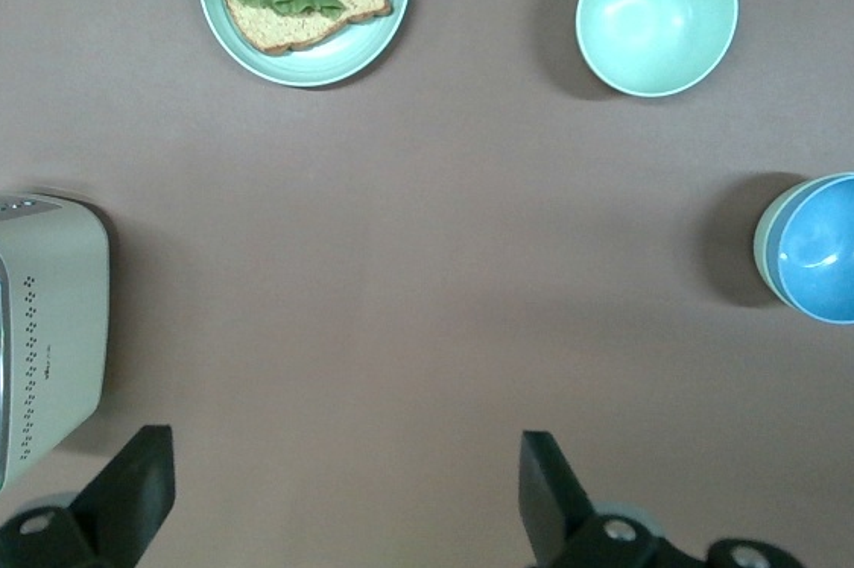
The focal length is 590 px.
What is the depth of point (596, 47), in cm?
54.4
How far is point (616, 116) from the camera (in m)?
0.568
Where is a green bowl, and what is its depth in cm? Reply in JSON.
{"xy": [762, 268], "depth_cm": 54.1}
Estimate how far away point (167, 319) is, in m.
0.635
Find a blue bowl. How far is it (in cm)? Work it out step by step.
Location: (824, 249)
Edge pixels: (809, 181), (809, 316)
Size in the image = 316 - 181 = 135 px
Actual size: about 12.0 cm
Depth = focal length * actual size / size in the image = 590 * 12.0 / 135 = 52.4 cm
